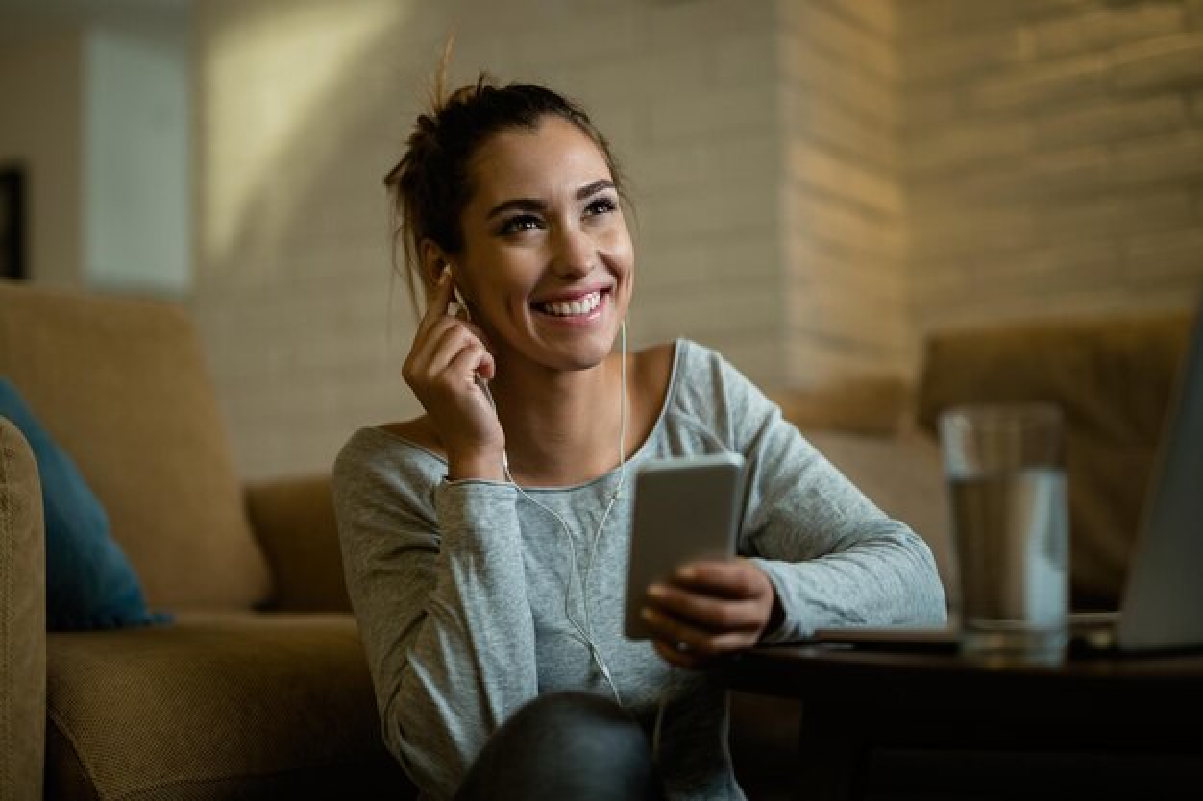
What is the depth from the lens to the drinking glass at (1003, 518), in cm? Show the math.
Edge pixels: (998, 404), (1018, 659)
Actual span across the view ≈ 14.3 cm
Apparent span = √((1018 - 998)² + (659 - 404)²) = 256 px
Focal length ≈ 1630 px
Depth = focal length · actual span / apparent span = 1630 · 14.3 / 256 = 91.1 cm
